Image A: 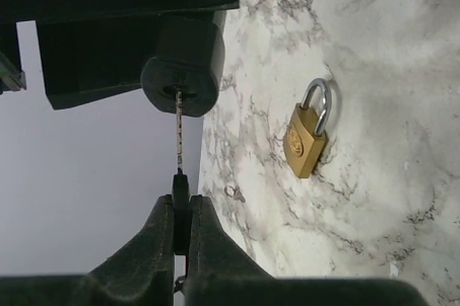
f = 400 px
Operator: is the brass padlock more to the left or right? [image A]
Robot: right
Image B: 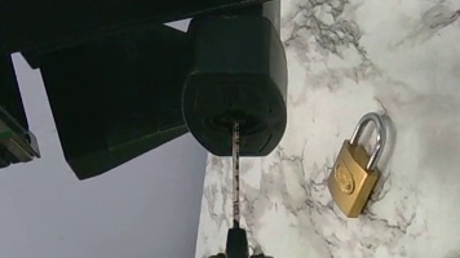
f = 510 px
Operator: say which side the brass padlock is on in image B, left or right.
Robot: right
